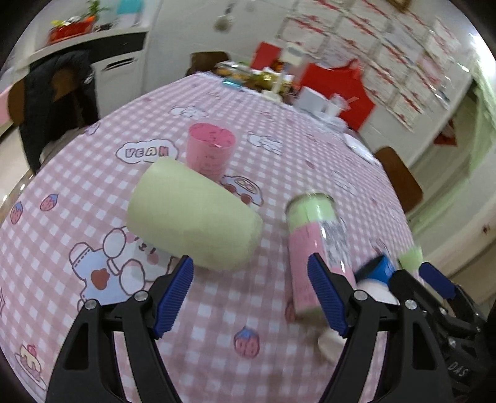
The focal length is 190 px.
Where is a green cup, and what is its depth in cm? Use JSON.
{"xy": [194, 217], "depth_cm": 13.5}
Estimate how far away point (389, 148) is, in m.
0.794
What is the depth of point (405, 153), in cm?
105.5
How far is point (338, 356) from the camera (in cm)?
13.7
